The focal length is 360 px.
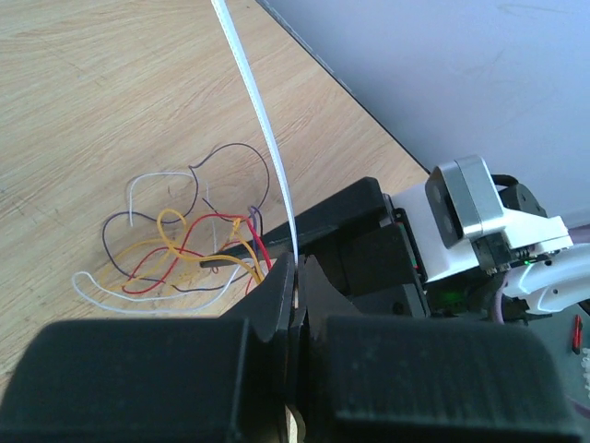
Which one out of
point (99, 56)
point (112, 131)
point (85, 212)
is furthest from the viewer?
point (99, 56)

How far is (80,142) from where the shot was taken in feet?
1.340

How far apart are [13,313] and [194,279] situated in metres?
0.166

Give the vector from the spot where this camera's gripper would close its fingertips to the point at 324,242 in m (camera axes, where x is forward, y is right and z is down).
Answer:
(0.110, 0.027, -0.004)

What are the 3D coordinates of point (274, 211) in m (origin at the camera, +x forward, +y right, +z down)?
(0.501, -0.029, -0.015)

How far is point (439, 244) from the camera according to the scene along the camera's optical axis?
21.8cm

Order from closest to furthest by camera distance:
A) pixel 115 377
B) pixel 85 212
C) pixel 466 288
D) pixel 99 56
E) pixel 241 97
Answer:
pixel 115 377 < pixel 466 288 < pixel 85 212 < pixel 99 56 < pixel 241 97

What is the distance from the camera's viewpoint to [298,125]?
0.592m

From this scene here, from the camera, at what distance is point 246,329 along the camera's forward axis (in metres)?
0.038

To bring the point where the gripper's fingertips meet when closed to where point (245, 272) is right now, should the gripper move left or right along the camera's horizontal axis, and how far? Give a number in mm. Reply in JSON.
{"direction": "left", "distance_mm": 55}

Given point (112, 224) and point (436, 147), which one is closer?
point (112, 224)

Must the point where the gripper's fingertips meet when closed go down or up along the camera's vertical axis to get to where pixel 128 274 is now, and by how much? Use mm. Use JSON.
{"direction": "down", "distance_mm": 37}

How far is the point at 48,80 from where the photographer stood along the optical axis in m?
0.419

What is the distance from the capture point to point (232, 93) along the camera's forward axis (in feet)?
1.810

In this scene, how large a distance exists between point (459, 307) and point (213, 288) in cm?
25.9

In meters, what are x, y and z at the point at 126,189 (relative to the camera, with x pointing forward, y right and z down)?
(0.413, -0.194, -0.038)

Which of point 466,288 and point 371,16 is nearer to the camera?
point 466,288

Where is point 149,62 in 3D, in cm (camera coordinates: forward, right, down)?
(50.0, -20.3, -22.3)

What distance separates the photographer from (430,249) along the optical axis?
8.71 inches

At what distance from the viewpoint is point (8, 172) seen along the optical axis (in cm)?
36.1

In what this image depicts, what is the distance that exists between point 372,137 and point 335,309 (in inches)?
24.78

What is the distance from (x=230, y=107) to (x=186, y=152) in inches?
4.53

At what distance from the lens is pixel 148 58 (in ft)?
1.645

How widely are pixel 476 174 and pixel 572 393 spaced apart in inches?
27.57

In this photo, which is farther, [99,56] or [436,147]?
[436,147]

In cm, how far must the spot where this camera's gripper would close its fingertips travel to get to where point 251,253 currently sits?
9.7

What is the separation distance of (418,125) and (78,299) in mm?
676
